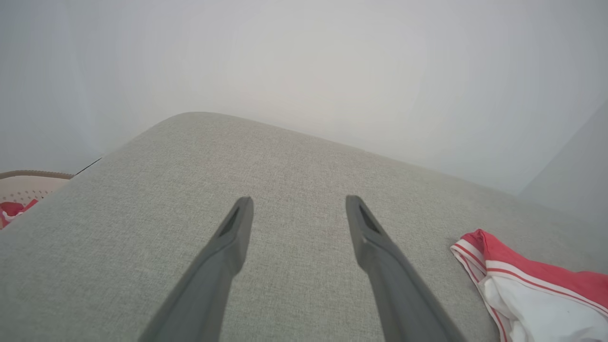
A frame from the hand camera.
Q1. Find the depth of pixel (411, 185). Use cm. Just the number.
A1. 39.2

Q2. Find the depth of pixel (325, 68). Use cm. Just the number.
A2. 56.2

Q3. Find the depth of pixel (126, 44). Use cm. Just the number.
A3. 57.4

